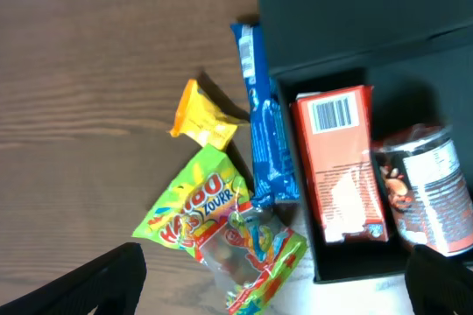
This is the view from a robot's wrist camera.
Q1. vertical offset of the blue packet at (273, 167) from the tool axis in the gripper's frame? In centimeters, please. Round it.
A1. down by 6 cm

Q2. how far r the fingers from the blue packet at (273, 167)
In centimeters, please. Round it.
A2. 18 cm

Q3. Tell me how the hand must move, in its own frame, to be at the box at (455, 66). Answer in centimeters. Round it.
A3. right by 17 cm, up by 3 cm, forward by 21 cm

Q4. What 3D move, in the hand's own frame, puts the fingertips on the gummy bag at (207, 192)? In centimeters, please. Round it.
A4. left by 7 cm, down by 9 cm, forward by 18 cm

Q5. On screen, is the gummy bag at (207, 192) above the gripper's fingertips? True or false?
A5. true

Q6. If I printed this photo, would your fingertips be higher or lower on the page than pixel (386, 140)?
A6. lower

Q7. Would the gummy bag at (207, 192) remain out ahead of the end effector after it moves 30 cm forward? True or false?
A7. false

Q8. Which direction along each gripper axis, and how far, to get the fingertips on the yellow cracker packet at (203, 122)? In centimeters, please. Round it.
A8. left by 7 cm, down by 2 cm, forward by 20 cm

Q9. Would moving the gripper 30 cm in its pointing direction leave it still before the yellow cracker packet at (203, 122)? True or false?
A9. false

